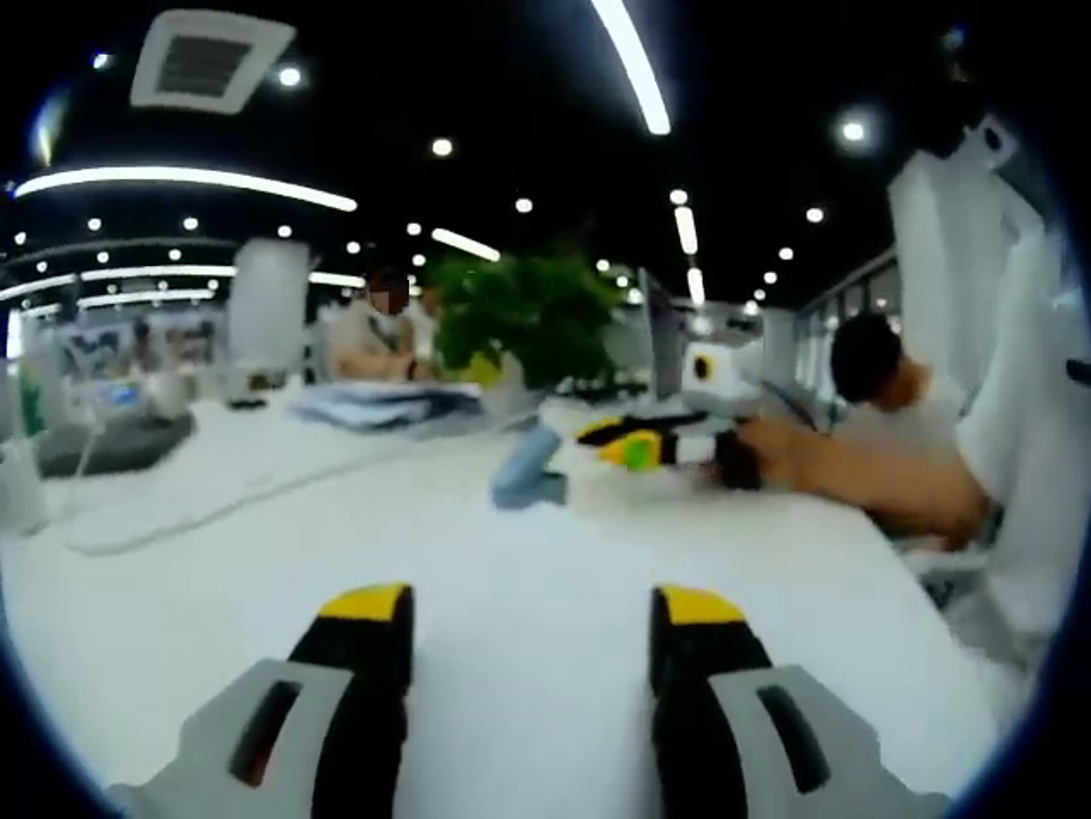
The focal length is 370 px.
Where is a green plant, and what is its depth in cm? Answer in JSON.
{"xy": [536, 307], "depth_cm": 45.1}
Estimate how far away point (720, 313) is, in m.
5.447
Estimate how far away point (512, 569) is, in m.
0.190
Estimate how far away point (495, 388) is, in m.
0.543
